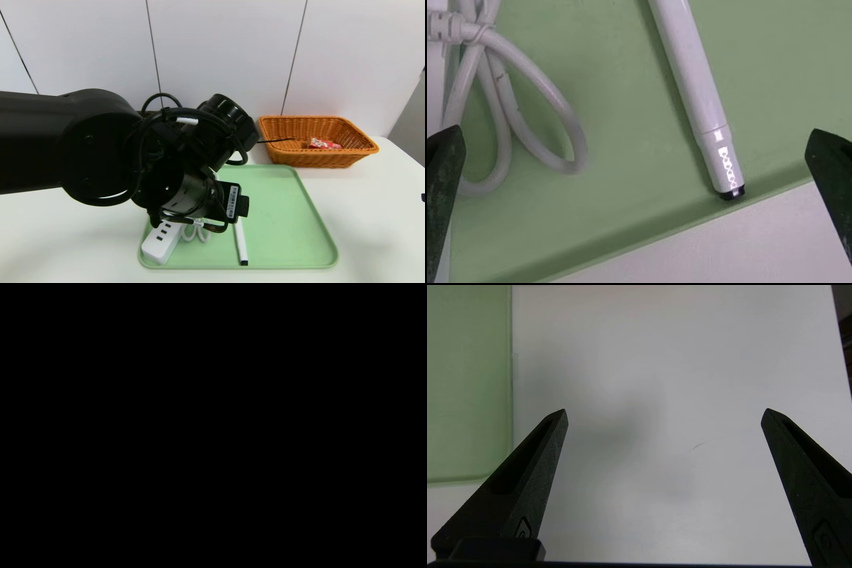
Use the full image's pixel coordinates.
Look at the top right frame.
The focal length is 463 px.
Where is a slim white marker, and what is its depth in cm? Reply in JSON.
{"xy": [685, 59], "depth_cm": 21.0}
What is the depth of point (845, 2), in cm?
23.2
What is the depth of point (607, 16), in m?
0.22
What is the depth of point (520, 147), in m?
0.22
